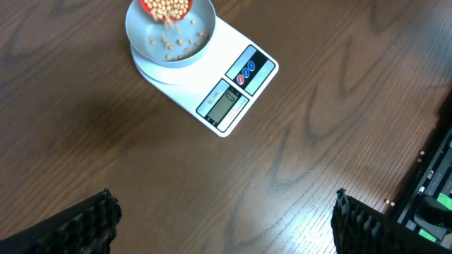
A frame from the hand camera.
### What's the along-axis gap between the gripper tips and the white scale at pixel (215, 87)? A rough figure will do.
It's 27 cm.

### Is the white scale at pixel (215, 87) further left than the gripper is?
Yes.

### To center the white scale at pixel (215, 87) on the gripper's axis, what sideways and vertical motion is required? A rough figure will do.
Move the gripper 2 cm to the left and 3 cm down.

